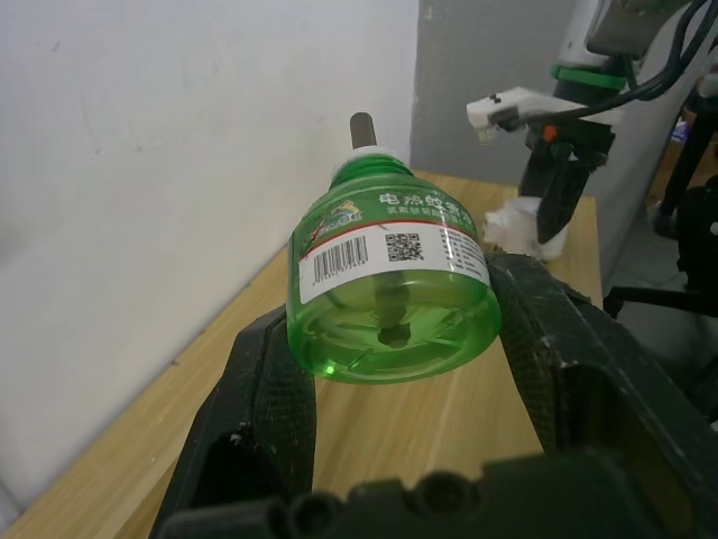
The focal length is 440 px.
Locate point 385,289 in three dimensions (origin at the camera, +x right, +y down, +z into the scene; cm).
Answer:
(0.4, 0.3, 7.5)

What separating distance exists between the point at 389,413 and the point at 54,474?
22.2 centimetres

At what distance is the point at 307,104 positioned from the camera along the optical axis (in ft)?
1.450

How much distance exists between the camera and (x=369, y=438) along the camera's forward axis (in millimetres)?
284

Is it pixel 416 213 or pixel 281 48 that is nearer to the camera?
pixel 416 213

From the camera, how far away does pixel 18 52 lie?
0.208 meters

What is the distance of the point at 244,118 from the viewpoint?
364 millimetres

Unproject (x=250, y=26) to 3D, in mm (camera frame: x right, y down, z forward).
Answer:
(-85, -189, 344)

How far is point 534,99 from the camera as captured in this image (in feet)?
0.914

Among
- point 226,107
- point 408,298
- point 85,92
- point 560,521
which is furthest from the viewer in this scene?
point 226,107

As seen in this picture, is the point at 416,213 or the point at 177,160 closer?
the point at 416,213

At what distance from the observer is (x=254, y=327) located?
9.1cm

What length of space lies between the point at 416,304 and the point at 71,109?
0.247 m

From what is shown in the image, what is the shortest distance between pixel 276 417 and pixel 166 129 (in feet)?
0.921

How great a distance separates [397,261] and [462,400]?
267 mm

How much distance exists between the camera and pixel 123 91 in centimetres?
26.3

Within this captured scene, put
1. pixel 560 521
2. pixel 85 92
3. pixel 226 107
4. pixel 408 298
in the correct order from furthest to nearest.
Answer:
pixel 226 107, pixel 85 92, pixel 408 298, pixel 560 521

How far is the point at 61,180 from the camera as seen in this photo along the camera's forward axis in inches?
9.51

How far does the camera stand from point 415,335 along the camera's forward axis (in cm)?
8.8

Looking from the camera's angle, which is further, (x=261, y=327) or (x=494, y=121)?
(x=494, y=121)

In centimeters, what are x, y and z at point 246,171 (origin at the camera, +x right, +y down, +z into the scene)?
(-9.7, -8.4, 38.2)

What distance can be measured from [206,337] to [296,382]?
0.986ft

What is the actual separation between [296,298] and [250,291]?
1.128ft
